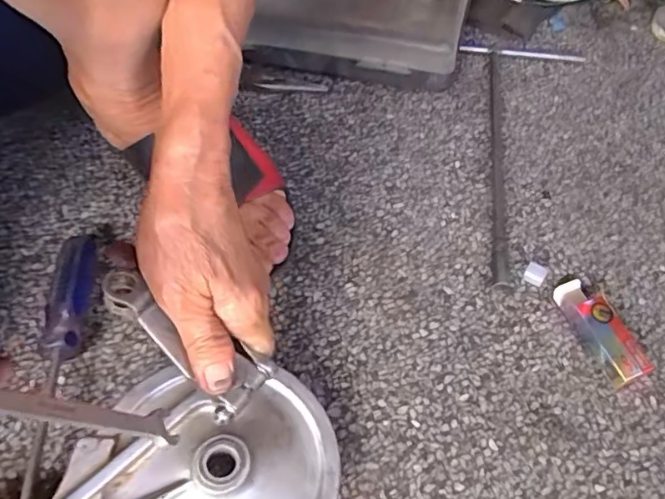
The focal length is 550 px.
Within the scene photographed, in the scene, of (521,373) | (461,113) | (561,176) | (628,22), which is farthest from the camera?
(628,22)

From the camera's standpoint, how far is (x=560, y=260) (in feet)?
1.387

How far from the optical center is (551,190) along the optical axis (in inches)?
18.26

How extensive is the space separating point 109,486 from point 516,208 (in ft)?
1.153

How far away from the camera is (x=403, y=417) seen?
363mm

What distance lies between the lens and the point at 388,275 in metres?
0.426

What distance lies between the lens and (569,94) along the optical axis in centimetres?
53.4

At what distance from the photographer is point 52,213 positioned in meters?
0.480

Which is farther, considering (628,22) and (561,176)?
(628,22)

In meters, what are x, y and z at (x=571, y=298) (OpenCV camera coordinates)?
(0.186, 0.038, 0.398)

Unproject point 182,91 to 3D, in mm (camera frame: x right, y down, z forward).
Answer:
(-74, -80, 292)

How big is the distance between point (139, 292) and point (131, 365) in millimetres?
108

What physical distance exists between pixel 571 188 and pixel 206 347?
344mm

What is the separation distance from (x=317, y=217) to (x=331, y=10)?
0.751ft

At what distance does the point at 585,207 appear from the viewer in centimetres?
45.2

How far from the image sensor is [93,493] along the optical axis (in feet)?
0.960

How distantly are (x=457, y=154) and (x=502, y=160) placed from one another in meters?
0.042

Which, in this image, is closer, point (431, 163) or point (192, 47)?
point (192, 47)

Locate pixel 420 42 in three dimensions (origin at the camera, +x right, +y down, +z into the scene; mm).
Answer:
(81, -187, 487)

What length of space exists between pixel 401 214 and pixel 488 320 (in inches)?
4.66

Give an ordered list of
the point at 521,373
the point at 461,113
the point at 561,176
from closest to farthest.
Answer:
1. the point at 521,373
2. the point at 561,176
3. the point at 461,113

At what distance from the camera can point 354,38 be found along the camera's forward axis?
512mm
